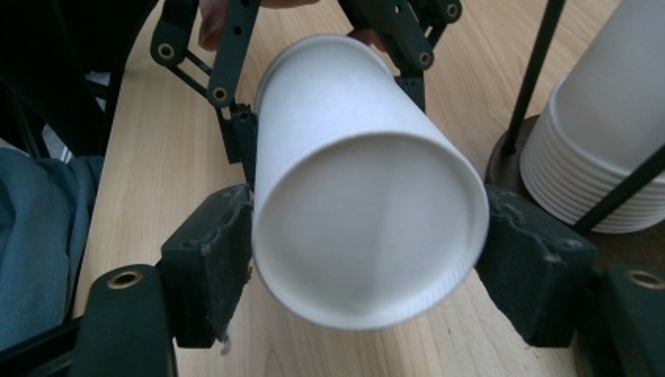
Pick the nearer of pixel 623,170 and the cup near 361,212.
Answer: cup near 361,212
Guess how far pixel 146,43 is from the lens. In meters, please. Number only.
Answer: 0.374
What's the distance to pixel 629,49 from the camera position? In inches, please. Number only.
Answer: 4.8
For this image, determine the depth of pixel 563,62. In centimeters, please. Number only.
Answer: 26.3
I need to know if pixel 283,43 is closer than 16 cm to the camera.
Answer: no
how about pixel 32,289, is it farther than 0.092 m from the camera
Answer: yes
